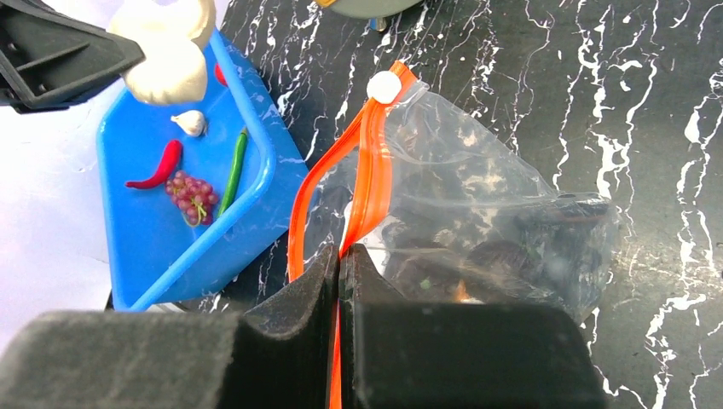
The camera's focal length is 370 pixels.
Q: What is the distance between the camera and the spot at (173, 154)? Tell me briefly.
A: Looks like 67 centimeters.
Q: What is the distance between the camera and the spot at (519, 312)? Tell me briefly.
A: Looks like 3 centimeters.
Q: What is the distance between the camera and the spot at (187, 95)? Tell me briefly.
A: Looks like 27 centimeters.
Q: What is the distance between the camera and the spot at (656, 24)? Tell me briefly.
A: Looks like 32 centimeters.
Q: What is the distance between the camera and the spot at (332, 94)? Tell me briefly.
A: Looks like 52 centimeters.
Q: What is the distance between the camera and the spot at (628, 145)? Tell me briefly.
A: Looks like 31 centimeters.
